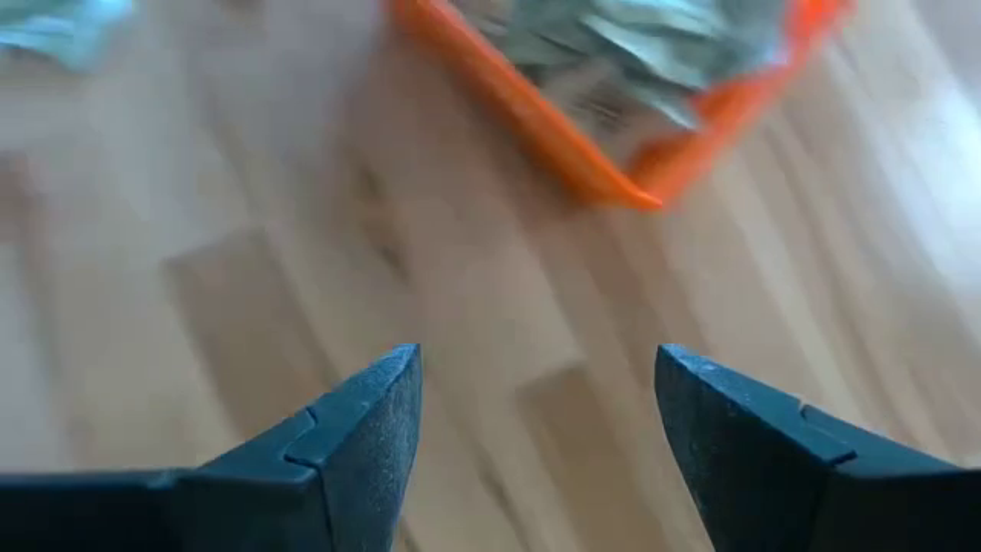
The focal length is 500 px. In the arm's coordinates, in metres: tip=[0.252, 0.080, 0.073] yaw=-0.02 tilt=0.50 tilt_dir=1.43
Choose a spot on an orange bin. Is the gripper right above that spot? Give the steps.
Orange bin: pixel (669, 166)
Spot straight below the gripper: (510, 356)
Gap right in the image ≈ 0.067 m
Gap up in the image ≈ 0.078 m
Image right, in the arm's axes = (cos(yaw), sin(yaw)) = (cos(-0.02), sin(-0.02)) = (1.000, -0.020)
Image up, in the arm's axes = (-sin(yaw), cos(yaw)) = (0.020, 1.000)
Move = gap right × image right + gap up × image up = 0.067 × (1.000, -0.020) + 0.078 × (0.020, 1.000) = (0.069, 0.077) m
New position = tip + move = (0.252, 0.080) + (0.069, 0.077) = (0.321, 0.157) m
Distance to move = √(0.069² + 0.077²) = 0.103 m
Lined up (within 0.02 m)? 0.103 ≥ 0.02, so no
